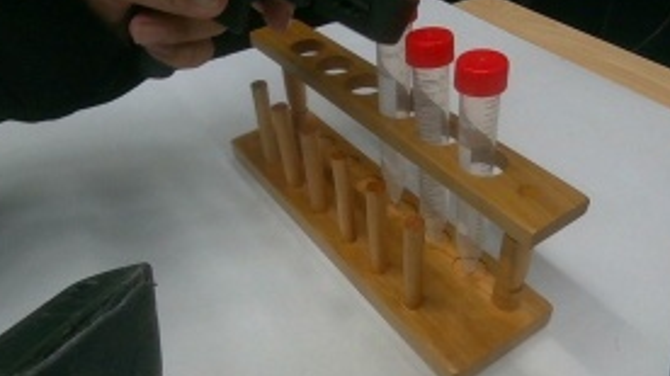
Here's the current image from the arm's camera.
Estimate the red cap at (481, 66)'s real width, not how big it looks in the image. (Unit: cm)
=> 1.9 cm.
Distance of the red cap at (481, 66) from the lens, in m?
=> 0.203 m.
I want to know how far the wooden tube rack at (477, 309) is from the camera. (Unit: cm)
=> 26.8 cm.
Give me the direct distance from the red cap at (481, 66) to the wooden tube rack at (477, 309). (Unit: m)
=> 0.120 m.
